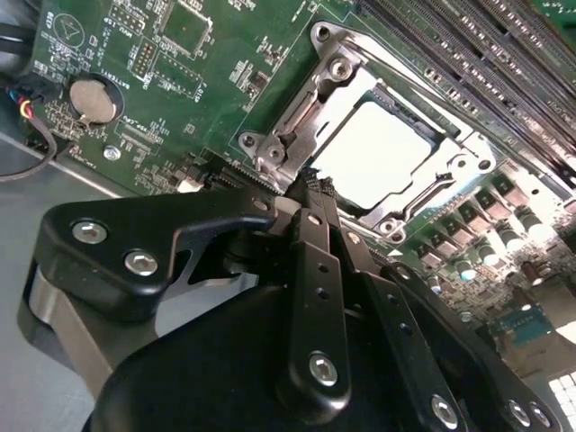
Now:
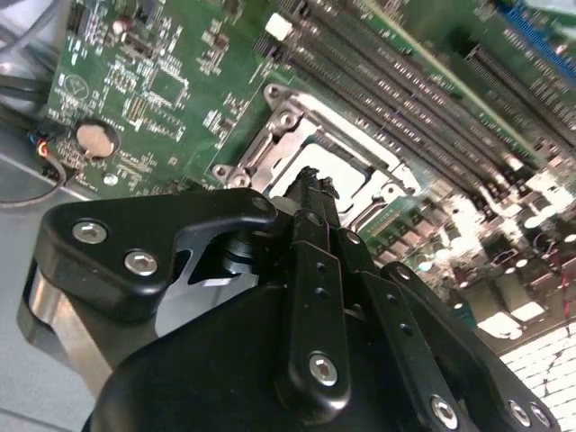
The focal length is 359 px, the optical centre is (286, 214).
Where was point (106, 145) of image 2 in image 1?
[107, 107]
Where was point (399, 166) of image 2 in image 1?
[473, 132]
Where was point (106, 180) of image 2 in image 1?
[107, 154]
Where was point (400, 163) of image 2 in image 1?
[476, 129]
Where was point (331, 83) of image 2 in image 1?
[400, 19]
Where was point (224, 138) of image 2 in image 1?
[255, 97]
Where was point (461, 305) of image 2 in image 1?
[529, 307]
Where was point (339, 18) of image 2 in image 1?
out of view
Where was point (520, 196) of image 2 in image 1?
out of view
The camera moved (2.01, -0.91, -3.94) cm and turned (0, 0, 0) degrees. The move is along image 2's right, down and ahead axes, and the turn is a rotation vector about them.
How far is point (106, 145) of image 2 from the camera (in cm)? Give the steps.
Same point in image 1: (107, 107)
Lens distortion: small
Without the rotation = (107, 107) rotated by (0, 0, 0) degrees = (107, 107)
Disparity in y = 107 - 145 = -38 px
Pixels from centre = 107 - 214 = -107 px
Depth = (focal length · move down - pixels from centre · move ahead) / disparity = (359 · (-0.91) - (-107) · (-3.94)) / (-38) = (-326.69 - 421.58) / (-38) = -748.27 / (-38) = 19.7 cm
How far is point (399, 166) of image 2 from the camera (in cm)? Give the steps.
Same point in image 1: (473, 132)
Lens distortion: small
Without the rotation = (473, 132) rotated by (0, 0, 0) degrees = (473, 132)
Disparity in x = 473 - 399 = 74 px
Pixels from centre = 473 - 286 = 187 px
Depth = (focal length · move right - pixels from centre · move ahead) / disparity = (359 · 2.01 - 187 · (-3.94)) / 74 = (721.59 - (-736.78)) / 74 = 1458.37 / 74 = 19.7 cm
